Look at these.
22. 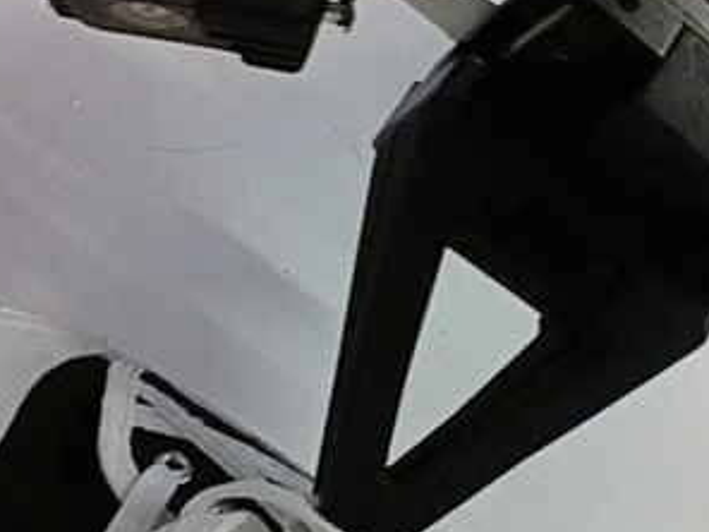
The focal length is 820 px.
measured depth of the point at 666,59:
107 mm.
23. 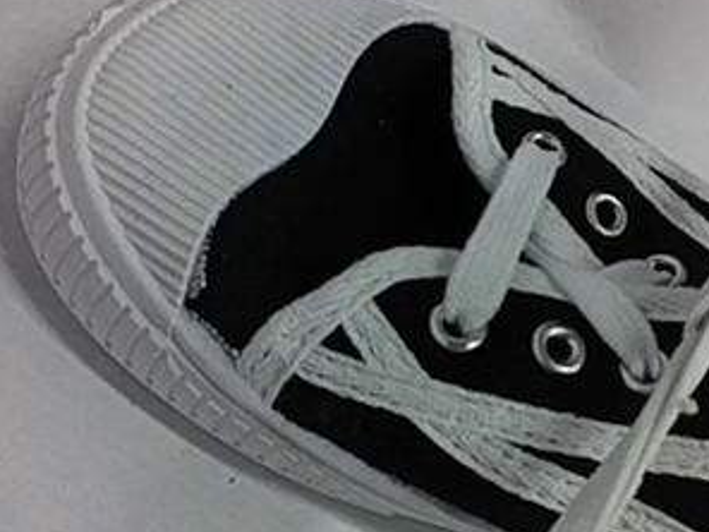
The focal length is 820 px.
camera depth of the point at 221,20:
136 mm.
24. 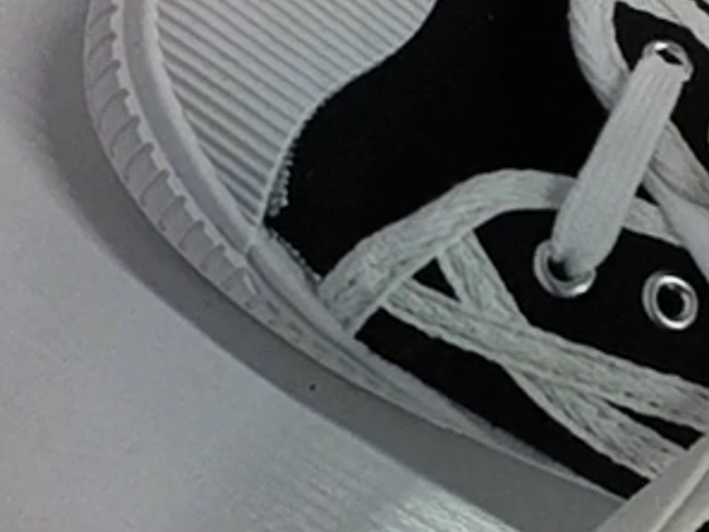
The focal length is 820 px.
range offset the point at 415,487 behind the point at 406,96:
24 mm.
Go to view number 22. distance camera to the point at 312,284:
280 mm.
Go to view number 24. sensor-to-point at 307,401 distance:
142 mm.
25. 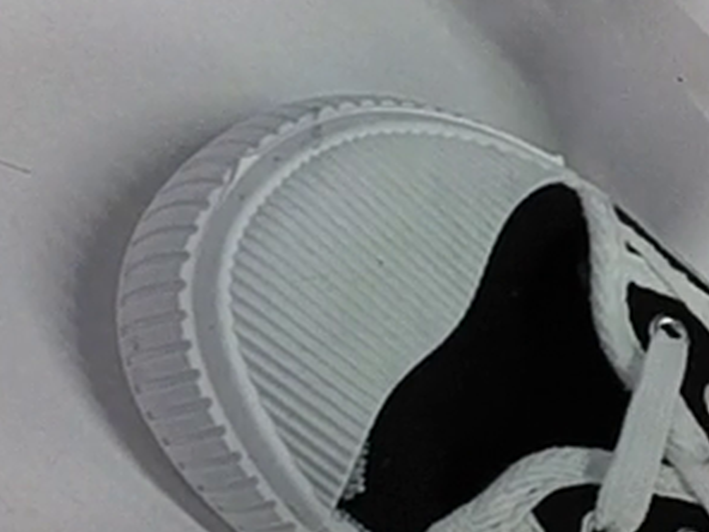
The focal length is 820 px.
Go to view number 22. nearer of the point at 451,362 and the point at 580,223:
The point at 580,223.
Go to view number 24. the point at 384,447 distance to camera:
143 mm.
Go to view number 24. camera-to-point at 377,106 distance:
116 mm.
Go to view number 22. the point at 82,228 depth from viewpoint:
251 mm.
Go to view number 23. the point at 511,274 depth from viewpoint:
121 mm.
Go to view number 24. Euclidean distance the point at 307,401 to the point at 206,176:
48 mm.
